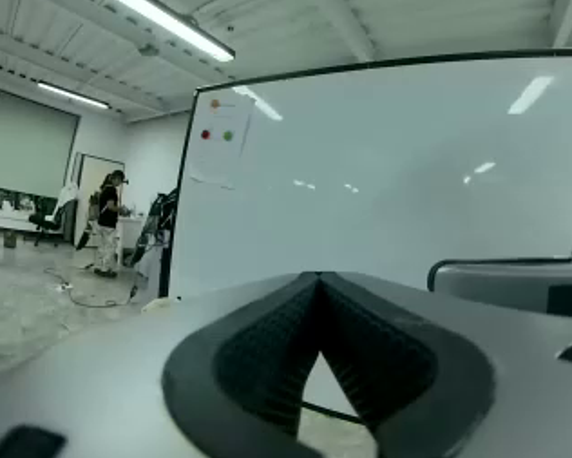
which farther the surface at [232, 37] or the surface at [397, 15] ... surface at [232, 37]
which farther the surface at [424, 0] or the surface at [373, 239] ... surface at [424, 0]
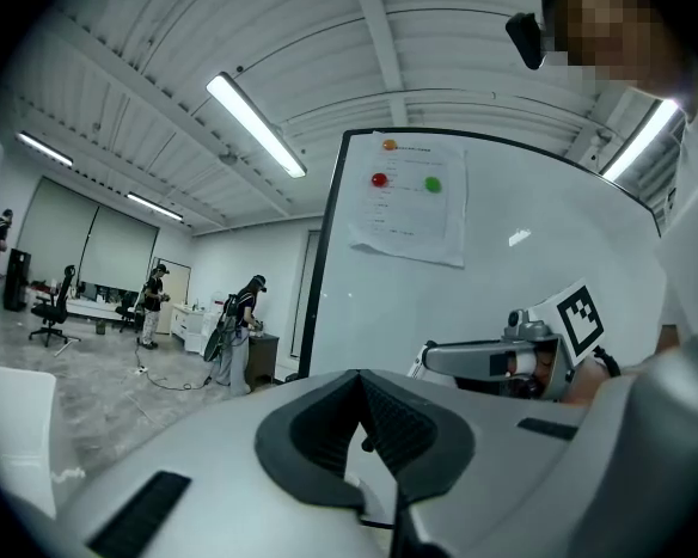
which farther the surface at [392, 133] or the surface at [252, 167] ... surface at [252, 167]
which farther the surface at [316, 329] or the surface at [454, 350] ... surface at [316, 329]
